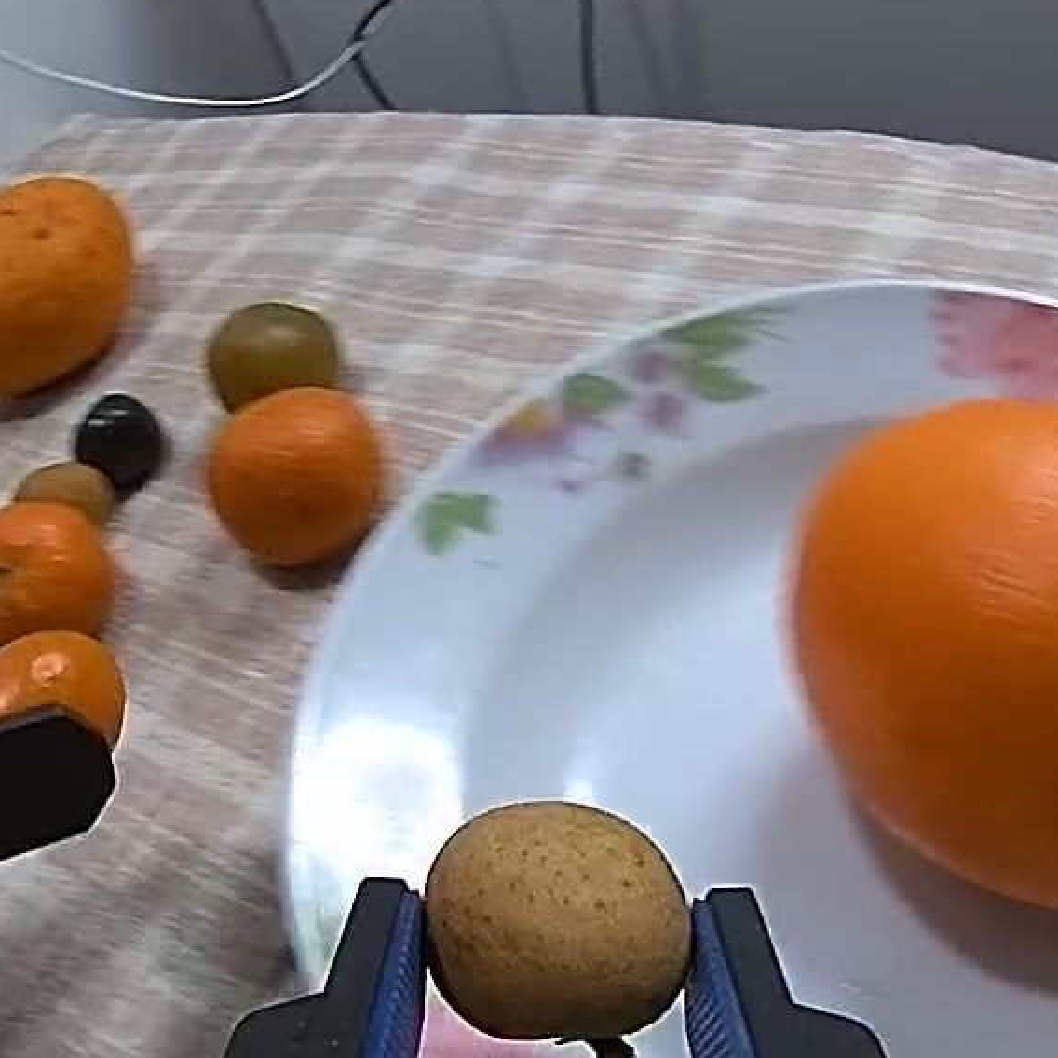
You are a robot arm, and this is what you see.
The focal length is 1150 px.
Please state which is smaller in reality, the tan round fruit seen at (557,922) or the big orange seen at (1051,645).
The tan round fruit.
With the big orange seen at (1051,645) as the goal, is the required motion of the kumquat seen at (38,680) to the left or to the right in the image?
Right.
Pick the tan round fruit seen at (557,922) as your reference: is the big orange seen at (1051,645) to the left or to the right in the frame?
Right.
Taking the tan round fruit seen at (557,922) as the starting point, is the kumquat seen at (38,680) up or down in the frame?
Up.
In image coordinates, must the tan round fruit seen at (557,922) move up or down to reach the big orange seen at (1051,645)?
Up.
